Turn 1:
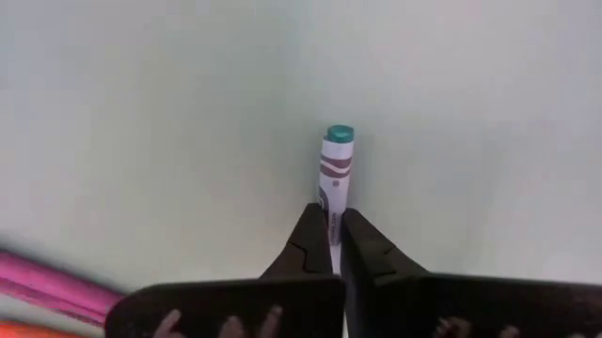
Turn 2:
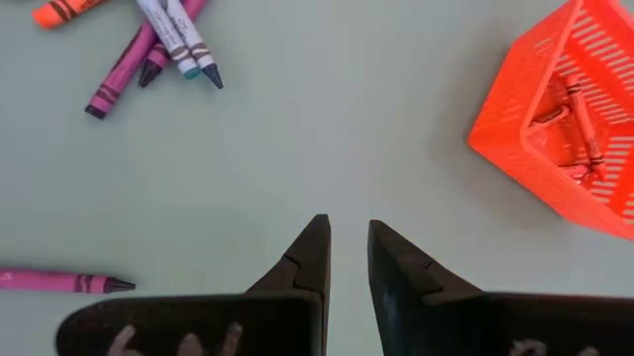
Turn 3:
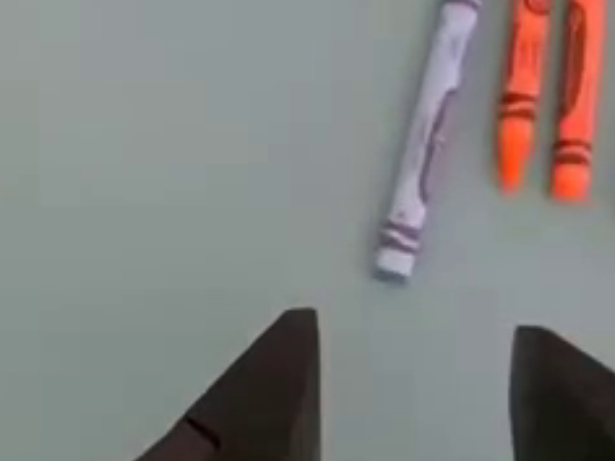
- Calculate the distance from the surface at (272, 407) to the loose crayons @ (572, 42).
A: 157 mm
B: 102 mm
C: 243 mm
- A: 157 mm
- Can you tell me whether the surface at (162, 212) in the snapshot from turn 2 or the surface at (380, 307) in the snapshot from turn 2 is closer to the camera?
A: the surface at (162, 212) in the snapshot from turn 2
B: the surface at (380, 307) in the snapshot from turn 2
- B: the surface at (380, 307) in the snapshot from turn 2
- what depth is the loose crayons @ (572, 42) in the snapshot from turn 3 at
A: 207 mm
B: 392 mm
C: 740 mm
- A: 207 mm
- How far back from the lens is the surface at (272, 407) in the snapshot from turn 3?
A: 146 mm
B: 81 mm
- B: 81 mm
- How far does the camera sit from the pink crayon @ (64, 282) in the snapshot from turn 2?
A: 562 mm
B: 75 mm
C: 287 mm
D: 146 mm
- D: 146 mm
